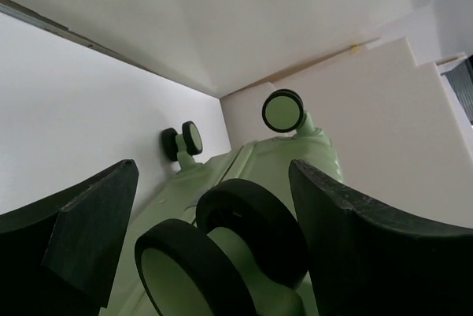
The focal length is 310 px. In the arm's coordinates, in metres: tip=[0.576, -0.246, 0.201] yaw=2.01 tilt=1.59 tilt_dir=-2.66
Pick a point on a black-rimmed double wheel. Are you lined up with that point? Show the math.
Black-rimmed double wheel: at (241, 233)
Where the gripper would land if lowered vertically: left of the image
Gap right in the image ≈ -0.004 m
Gap up in the image ≈ -0.039 m
Image right, in the arm's axes = (cos(yaw), sin(yaw)) = (cos(2.01), sin(2.01)) = (-0.425, 0.905)
Image up, in the arm's axes = (-sin(yaw), cos(yaw)) = (-0.905, -0.425)
Move = gap right × image right + gap up × image up = -0.004 × (-0.425, 0.905) + (-0.039) × (-0.905, -0.425) = (0.037, 0.013) m
New position = tip + move = (0.576, -0.246) + (0.037, 0.013) = (0.613, -0.233) m
Length of the move = √(0.037² + 0.013²) = 0.039 m
Lined up (within 0.02 m)? 0.039 ≥ 0.02, so no
